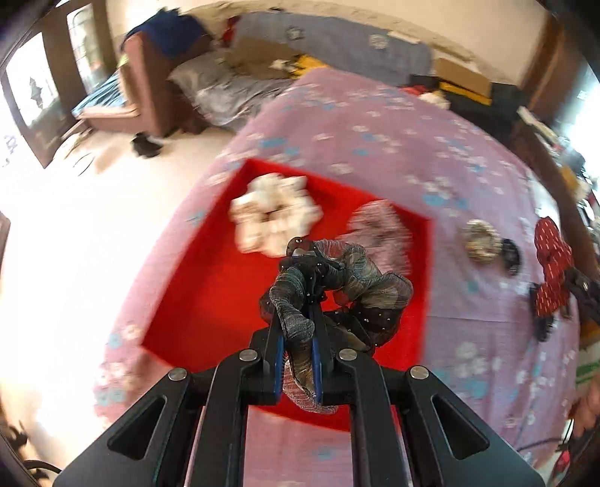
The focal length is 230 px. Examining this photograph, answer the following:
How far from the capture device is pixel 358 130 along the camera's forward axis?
0.365 m

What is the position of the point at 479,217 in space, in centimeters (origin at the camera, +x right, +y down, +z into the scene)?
(31.1, -5.7, 30.4)

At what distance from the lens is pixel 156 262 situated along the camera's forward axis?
21.9 cm

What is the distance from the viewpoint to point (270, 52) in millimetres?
1135

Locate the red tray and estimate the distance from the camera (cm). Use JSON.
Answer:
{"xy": [210, 300], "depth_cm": 20.8}

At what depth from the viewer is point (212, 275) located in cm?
21.9

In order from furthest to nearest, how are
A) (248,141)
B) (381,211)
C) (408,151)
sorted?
(408,151) > (248,141) > (381,211)

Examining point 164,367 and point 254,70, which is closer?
point 164,367

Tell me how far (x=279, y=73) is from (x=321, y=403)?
159.6 cm

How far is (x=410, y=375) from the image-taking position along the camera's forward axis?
6.4 cm

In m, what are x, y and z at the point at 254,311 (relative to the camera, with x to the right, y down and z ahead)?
(-0.042, 0.057, 0.208)

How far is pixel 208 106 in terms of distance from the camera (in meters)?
1.143

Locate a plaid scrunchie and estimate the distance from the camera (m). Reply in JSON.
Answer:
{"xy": [379, 229], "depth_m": 0.229}

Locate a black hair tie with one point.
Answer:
(510, 255)

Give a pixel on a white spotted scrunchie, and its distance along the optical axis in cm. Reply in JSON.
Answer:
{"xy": [274, 221], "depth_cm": 22.3}

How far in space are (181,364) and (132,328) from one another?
6.6cm

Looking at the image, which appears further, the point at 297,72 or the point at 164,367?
the point at 297,72

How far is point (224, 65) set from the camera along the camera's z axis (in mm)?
1156

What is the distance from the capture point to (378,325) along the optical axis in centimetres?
13.5

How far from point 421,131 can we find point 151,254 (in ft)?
1.764

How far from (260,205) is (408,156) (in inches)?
11.38
